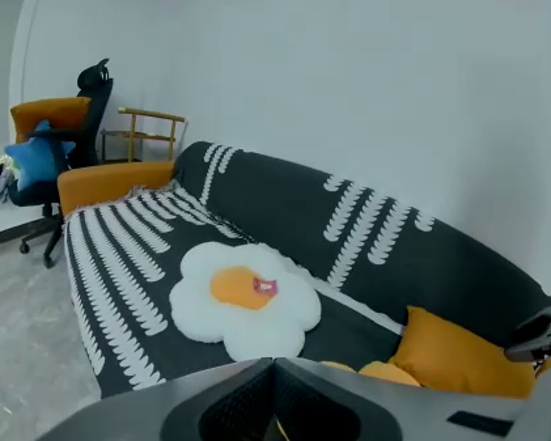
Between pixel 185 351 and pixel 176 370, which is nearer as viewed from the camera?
pixel 176 370

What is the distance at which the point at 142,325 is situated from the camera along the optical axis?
11.03 inches

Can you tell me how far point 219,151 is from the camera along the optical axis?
0.841 metres

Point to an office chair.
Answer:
(55, 151)

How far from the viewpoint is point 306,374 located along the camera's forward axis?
72 millimetres

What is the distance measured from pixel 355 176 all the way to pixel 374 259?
25.1 centimetres

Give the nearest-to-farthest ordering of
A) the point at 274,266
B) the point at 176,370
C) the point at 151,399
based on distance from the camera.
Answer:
the point at 151,399 → the point at 176,370 → the point at 274,266

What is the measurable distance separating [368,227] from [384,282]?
143 millimetres

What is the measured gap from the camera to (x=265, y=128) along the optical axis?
74.3cm

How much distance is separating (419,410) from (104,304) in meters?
0.483

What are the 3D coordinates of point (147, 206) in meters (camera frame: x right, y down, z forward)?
(-0.532, -0.078, 0.750)

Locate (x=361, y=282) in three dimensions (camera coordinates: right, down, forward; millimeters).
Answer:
(225, 152, 470)

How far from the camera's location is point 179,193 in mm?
933

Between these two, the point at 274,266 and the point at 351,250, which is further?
the point at 351,250

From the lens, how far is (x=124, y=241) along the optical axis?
0.491m

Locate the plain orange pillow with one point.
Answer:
[460, 355]

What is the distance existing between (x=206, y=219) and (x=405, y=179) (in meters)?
0.689

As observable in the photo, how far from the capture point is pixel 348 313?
0.420 m

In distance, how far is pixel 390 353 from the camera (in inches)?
12.83

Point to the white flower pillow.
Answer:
(245,301)
